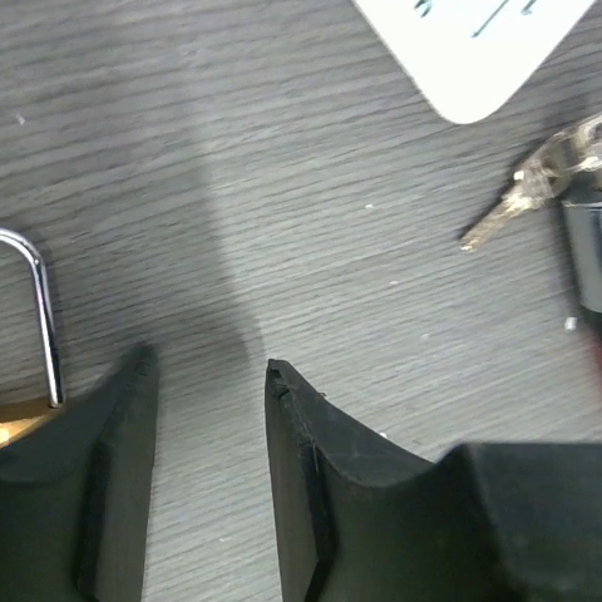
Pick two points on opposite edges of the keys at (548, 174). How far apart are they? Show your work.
True size ≈ 1.6 cm
Edge pixels: (534, 149), (559, 192)
Size in the image = √((559 − 534)² + (192 − 149)²) = 50 px
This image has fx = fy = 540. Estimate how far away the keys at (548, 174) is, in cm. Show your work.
Distance = focal length × true size / size in the image = 540 × 1.6 / 50 = 17.3 cm
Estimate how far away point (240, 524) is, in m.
0.178
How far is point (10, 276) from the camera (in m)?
0.137
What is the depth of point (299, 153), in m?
0.148
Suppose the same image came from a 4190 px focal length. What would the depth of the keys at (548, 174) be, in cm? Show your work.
Distance = focal length × true size / size in the image = 4190 × 1.6 / 50 = 134.1 cm
